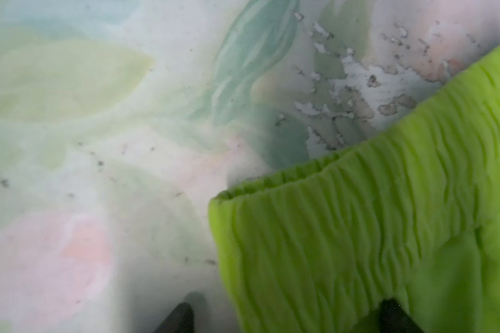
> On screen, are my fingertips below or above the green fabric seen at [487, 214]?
Below
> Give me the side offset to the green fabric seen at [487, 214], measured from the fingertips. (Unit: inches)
Right 3.7in
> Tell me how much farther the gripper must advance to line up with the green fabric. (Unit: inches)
1.4in
